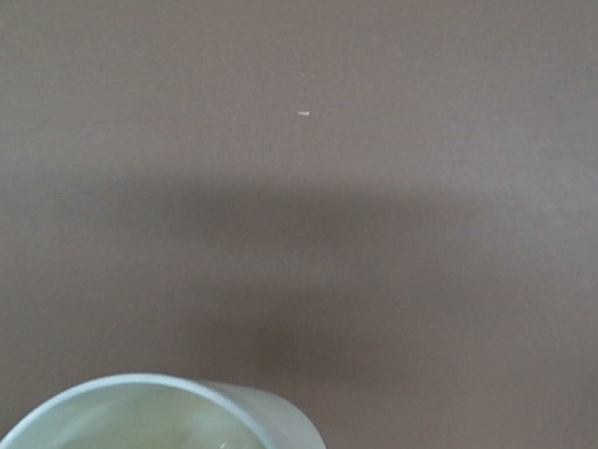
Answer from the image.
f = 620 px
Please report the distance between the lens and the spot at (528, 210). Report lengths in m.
0.321 metres
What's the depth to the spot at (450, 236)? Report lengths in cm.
33.0 centimetres
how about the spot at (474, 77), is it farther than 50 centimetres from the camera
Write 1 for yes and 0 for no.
0
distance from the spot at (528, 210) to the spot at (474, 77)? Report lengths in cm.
7.7 centimetres
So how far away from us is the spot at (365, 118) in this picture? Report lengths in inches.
13.3 inches
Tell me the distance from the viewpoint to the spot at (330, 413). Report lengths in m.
0.348 metres
